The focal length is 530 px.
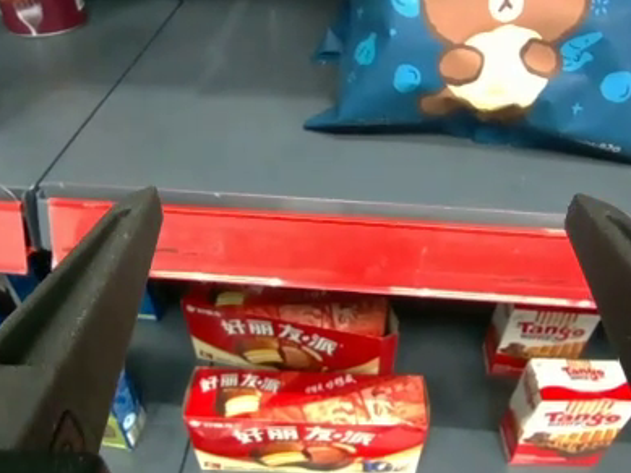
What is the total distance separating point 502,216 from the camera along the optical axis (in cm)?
27.0

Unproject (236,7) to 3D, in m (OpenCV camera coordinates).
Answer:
(-0.075, -0.217, 0.496)

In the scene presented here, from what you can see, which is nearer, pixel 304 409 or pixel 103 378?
pixel 103 378

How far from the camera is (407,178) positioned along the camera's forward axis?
290 mm

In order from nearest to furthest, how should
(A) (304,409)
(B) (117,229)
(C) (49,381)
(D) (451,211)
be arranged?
1. (C) (49,381)
2. (B) (117,229)
3. (D) (451,211)
4. (A) (304,409)

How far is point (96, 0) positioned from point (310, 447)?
0.50 metres

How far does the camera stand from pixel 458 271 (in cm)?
27.6

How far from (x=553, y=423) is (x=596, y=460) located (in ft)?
0.34

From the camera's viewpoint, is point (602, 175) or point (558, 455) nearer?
point (602, 175)

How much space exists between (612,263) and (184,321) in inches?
26.98

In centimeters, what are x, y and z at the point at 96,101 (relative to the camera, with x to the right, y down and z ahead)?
(-15.2, -9.4, 36.7)

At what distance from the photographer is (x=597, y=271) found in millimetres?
108

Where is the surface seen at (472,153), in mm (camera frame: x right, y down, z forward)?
(92, -49, 308)

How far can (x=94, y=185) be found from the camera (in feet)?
0.95

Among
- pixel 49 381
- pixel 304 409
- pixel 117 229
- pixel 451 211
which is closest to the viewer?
pixel 49 381

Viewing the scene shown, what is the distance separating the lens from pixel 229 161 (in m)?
0.30

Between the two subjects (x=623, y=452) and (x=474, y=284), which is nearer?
(x=474, y=284)

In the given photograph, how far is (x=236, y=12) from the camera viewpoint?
1.594 feet

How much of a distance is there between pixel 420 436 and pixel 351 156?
1.121ft

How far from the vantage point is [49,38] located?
450 mm

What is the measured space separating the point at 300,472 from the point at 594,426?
313 millimetres

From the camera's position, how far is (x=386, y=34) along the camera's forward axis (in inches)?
10.89

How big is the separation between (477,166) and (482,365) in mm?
452
